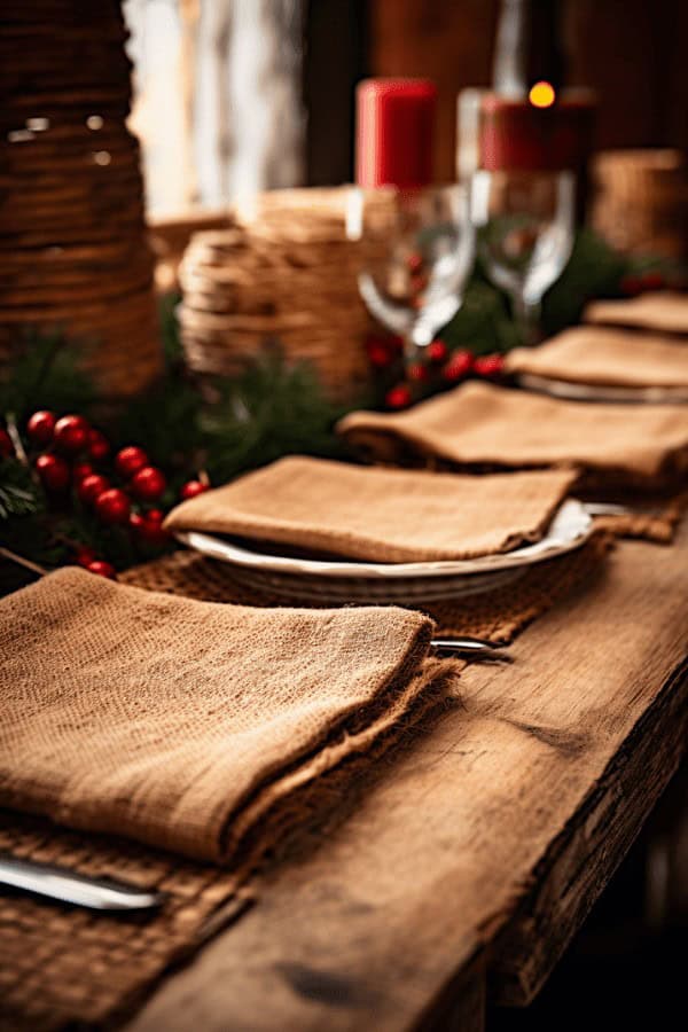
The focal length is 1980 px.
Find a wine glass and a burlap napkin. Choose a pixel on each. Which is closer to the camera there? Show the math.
Wine glass: at (413, 258), depth ≈ 170.2 cm
Burlap napkin: at (380, 508), depth ≈ 141.0 cm
Comparison: 141.0 < 170.2
Closer: burlap napkin
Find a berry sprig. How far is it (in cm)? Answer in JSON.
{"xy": [99, 482], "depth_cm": 137.8}
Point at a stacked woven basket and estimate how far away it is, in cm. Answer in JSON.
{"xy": [278, 289], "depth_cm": 171.5}
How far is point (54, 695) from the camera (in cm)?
111.6
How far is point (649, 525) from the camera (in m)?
1.477
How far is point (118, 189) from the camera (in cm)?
156.6
